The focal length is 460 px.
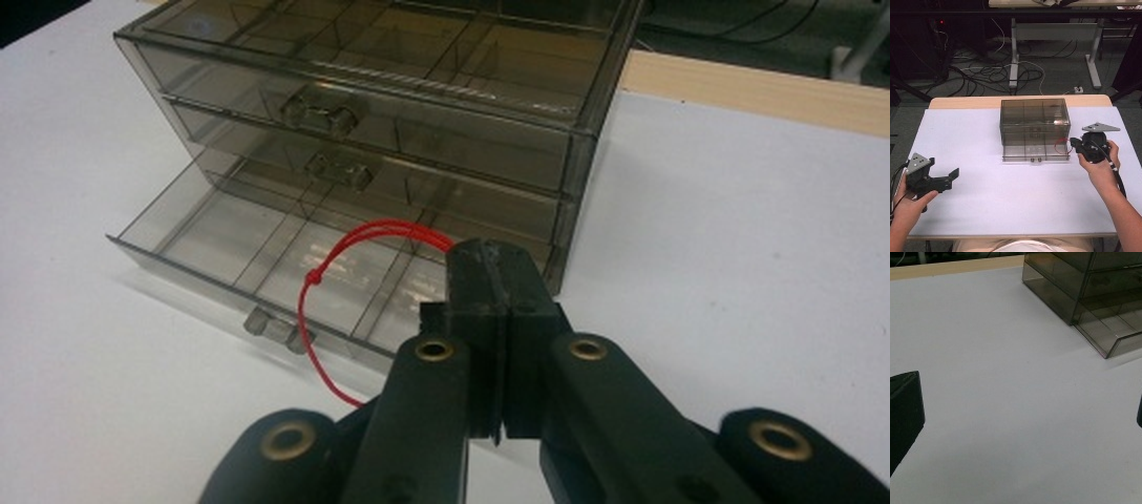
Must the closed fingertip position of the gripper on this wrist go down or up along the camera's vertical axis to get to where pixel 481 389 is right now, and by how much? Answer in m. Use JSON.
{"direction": "down", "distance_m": 0.018}

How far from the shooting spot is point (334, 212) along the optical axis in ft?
0.877

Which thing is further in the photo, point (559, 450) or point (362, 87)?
point (362, 87)

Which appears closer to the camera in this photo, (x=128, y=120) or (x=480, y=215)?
(x=480, y=215)

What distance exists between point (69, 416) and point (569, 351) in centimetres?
24.9

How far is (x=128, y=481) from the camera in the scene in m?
0.194

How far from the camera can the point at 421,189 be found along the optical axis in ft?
0.707

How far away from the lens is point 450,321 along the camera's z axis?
79 millimetres

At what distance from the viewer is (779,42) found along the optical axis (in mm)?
1582

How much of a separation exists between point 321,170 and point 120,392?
0.475 ft

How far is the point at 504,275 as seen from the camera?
3.58 inches

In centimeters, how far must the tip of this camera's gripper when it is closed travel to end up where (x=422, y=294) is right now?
13.0

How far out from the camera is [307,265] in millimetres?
257

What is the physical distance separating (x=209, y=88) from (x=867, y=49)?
1859mm

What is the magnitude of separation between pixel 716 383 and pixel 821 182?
0.527ft

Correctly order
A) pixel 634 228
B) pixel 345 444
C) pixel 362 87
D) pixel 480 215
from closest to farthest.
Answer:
pixel 345 444, pixel 362 87, pixel 480 215, pixel 634 228

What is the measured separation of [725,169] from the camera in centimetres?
28.3

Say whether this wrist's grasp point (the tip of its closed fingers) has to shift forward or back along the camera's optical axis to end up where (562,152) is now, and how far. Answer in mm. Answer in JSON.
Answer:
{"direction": "forward", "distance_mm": 54}

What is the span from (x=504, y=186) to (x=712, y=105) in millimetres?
224

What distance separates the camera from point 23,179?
0.320 m

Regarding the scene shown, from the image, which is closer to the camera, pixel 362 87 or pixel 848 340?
pixel 362 87

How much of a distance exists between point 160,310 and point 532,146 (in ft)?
0.703

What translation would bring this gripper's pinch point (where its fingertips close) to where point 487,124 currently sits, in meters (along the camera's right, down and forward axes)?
(0.008, -0.054, 0.060)

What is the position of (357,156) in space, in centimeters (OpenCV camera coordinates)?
(-4.1, -4.5, 21.7)

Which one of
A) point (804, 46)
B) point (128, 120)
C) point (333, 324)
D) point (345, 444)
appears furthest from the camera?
point (804, 46)

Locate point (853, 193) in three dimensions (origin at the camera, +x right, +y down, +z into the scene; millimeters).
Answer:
(239, -33, 265)

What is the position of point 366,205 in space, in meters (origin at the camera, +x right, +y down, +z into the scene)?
(-0.041, -0.025, 0.244)
